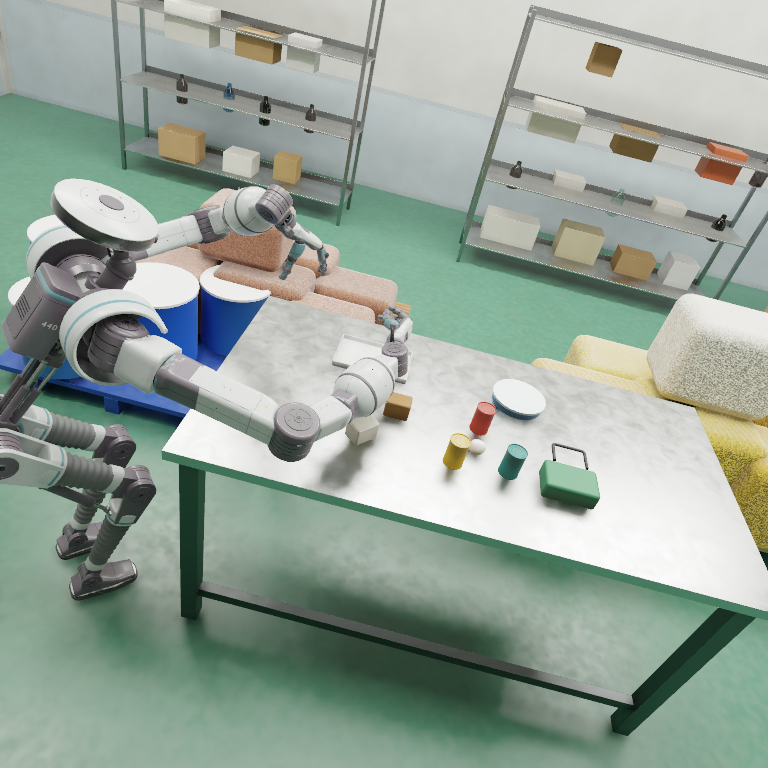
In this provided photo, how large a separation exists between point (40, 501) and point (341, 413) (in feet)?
5.094

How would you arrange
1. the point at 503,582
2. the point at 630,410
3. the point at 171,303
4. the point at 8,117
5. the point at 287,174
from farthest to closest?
1. the point at 8,117
2. the point at 287,174
3. the point at 171,303
4. the point at 503,582
5. the point at 630,410

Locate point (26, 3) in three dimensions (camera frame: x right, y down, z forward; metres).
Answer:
(-3.371, -3.587, 5.478)

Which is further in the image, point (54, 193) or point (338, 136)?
point (338, 136)

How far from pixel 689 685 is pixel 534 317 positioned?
2746mm

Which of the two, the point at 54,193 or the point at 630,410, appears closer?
the point at 54,193

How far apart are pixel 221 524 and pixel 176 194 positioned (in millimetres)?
3449

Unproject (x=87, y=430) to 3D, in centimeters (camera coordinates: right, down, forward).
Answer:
(-96.2, 15.1, 188.4)

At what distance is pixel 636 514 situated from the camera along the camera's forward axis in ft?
5.594

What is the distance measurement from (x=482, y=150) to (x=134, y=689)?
5.234 m

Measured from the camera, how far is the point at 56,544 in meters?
2.161

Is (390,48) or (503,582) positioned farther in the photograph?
(390,48)

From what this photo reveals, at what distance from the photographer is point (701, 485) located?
1.873 metres

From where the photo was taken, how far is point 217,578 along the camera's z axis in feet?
7.232

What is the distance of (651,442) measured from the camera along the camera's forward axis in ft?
6.570

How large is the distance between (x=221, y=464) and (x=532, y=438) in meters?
0.978

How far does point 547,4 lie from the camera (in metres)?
4.853

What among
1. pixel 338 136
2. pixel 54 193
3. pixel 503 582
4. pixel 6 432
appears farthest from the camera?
pixel 338 136

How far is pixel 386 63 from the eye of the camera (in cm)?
529.5

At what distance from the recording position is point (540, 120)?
4.380 m

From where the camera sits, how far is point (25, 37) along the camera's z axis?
565.5 cm

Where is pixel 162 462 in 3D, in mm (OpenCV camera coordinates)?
(-987, 350, 2590)

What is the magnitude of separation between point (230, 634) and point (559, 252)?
409.3 centimetres
